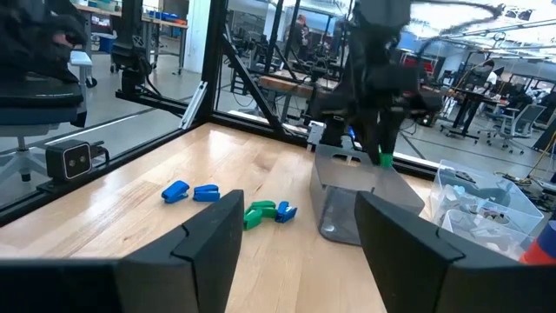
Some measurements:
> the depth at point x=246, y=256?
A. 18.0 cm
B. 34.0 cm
B
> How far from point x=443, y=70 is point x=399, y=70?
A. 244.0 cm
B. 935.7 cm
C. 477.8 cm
C
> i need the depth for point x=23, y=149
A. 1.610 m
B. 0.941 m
A
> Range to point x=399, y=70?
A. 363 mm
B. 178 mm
A
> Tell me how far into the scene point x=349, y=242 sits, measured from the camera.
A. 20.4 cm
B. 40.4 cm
B
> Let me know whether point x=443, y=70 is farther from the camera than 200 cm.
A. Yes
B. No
A
